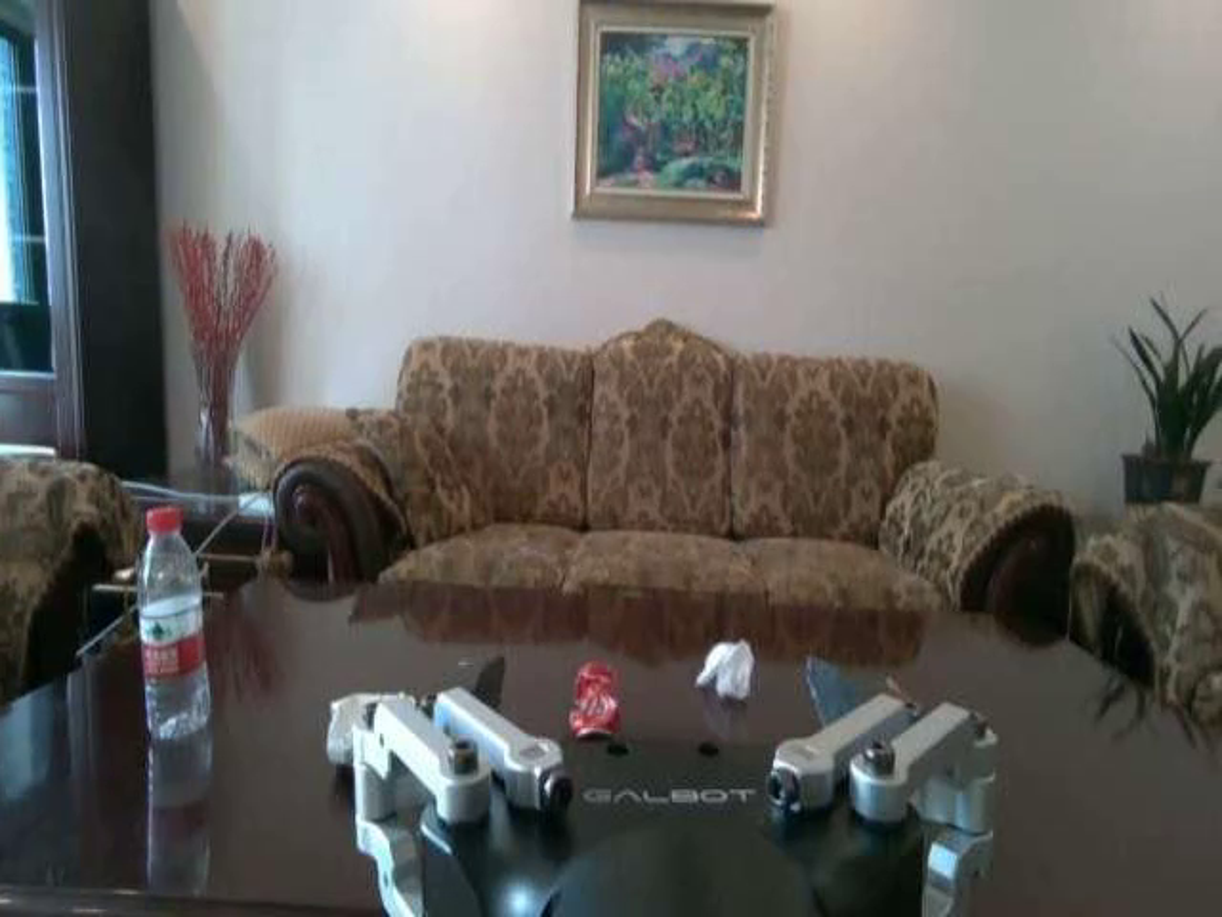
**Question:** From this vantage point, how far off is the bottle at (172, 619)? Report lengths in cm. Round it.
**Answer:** Depth: 73 cm.

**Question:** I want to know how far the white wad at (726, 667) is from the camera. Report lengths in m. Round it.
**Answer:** 0.92 m or so.

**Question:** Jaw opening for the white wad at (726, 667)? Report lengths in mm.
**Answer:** Something like 70 mm.

